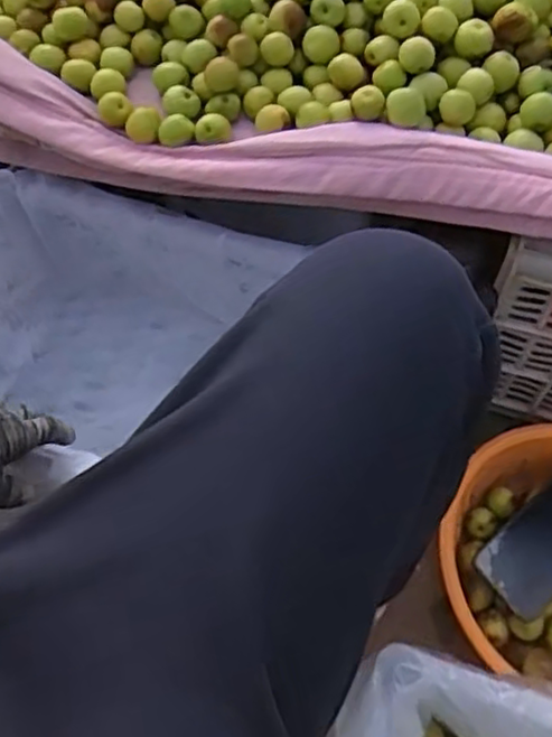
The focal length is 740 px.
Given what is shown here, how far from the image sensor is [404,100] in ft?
2.003

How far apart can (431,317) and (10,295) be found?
0.626 meters

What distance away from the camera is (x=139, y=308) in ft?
2.962

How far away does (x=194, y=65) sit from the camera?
26.78 inches

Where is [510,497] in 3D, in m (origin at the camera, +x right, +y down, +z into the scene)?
(0.255, 0.134, 0.828)

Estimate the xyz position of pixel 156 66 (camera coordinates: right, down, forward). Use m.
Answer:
(-0.116, -0.291, 0.683)

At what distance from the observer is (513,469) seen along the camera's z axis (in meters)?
0.835

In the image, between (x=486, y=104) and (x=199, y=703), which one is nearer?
(x=199, y=703)

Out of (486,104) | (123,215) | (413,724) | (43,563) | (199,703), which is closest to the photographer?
(199,703)

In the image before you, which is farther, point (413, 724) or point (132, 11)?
point (132, 11)

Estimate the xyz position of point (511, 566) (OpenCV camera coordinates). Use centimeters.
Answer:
(23.6, 19.0, 77.4)

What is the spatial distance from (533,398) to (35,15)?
67.2 centimetres

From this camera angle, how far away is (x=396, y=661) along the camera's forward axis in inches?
22.44

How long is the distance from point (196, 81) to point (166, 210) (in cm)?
14.7

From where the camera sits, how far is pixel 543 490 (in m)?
0.806

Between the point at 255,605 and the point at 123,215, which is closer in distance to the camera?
the point at 255,605

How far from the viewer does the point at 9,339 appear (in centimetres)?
88.1

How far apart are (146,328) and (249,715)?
62.0 cm

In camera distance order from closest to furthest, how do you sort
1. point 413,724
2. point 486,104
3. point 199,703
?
point 199,703 → point 413,724 → point 486,104

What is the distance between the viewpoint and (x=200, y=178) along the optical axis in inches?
25.18

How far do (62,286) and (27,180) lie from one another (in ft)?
0.521

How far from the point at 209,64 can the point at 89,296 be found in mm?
363

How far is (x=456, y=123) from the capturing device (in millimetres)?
624
